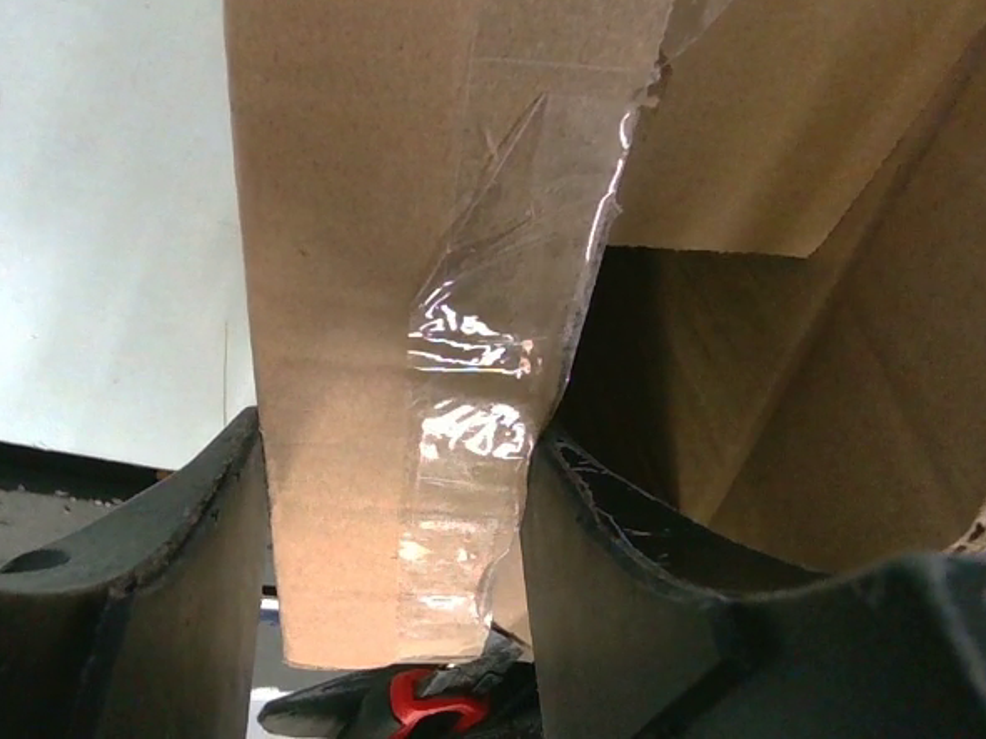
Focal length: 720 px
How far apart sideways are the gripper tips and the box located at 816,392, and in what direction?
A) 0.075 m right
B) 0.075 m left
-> A
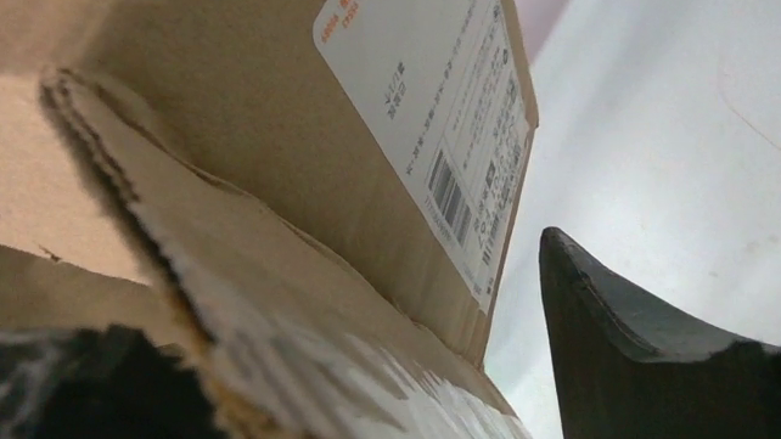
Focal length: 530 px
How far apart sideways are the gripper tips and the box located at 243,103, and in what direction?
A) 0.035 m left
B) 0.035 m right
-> A
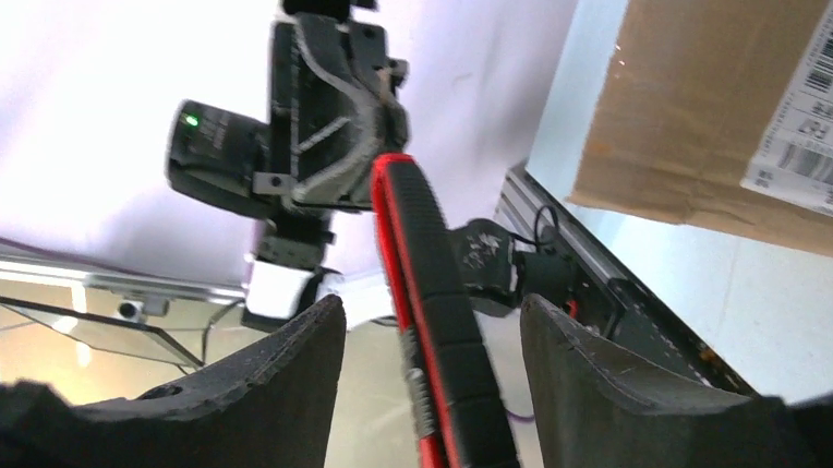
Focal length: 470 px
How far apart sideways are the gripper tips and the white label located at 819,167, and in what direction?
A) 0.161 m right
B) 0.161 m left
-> A
